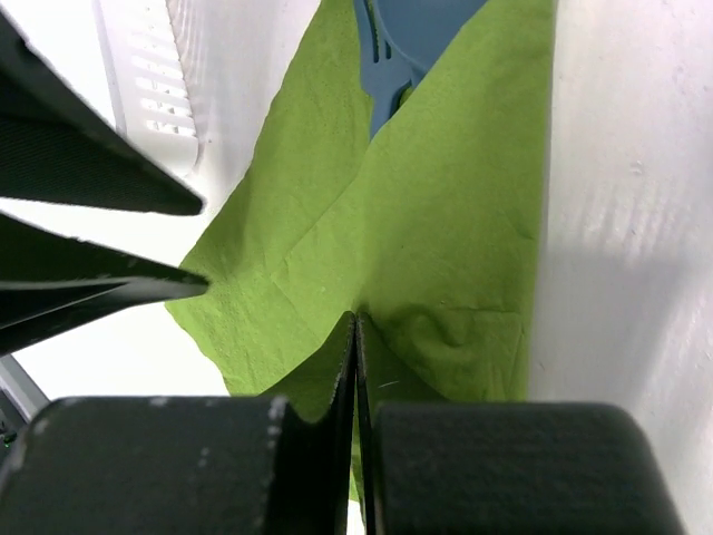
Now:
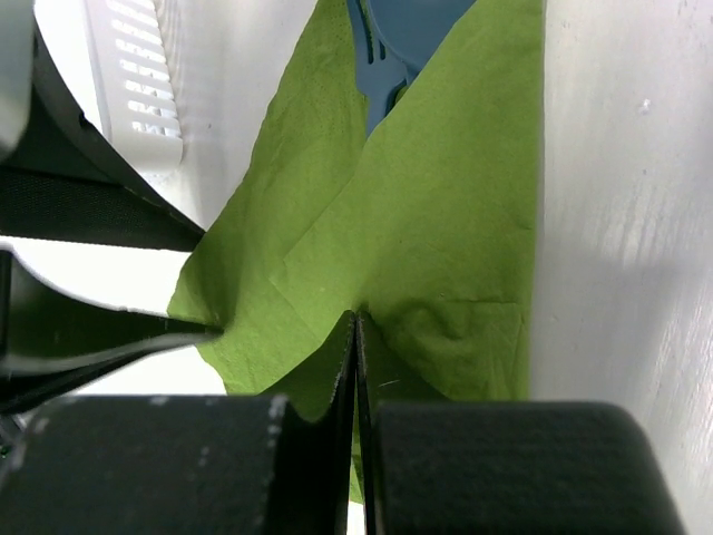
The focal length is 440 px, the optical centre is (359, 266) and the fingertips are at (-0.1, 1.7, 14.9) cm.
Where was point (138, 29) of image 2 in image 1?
[151, 27]
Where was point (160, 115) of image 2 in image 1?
[174, 113]
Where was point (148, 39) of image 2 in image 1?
[161, 36]
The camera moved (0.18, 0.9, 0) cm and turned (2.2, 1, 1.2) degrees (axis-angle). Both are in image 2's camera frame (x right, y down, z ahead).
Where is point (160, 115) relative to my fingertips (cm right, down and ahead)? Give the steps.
In image 1: (174, 113)
Lens distortion: small
With the camera's turn undone = (174, 113) rotated by (-2.2, -1, -1.2) degrees = (164, 135)
Disparity in y = 135 - 115 = 20 px
Pixels from centre = 135 - 266 = -131 px
Depth = (focal length * move down - pixels from centre * move ahead) / disparity = (440 * 0.9 - (-131) * 0) / 20 = (396 - 0) / 20 = 396 / 20 = 19.8 cm
Right of the camera = (x - centre x) * depth / focal length = (160 - 359) * 19.8 / 440 = -9.0 cm
Down from the camera = (y - centre y) * depth / focal length = (115 - 266) * 19.8 / 440 = -6.8 cm
From the fingertips = (right, down, depth) - fingertips = (-9.0, -6.8, 19.8) - (-0.1, 1.7, 14.9) = (-8.9, -8.5, 4.9) cm
Is that point where the fingertips would close? no
